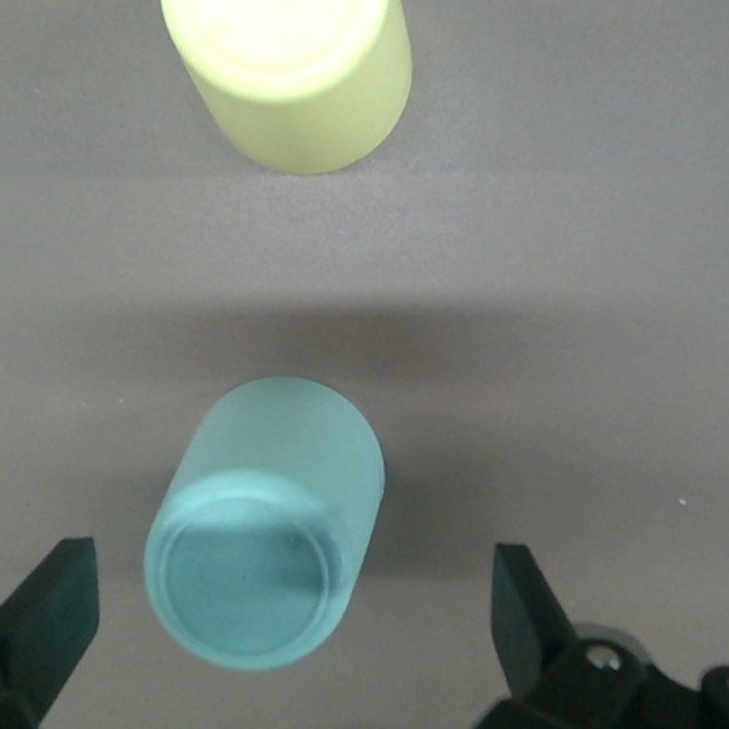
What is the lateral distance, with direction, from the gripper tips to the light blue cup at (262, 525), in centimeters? left: 1 centimeter
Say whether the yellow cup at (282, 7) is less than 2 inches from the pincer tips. no
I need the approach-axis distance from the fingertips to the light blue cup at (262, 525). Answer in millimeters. 7 millimeters
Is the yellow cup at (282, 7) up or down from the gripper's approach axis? up
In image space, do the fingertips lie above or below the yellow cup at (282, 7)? below
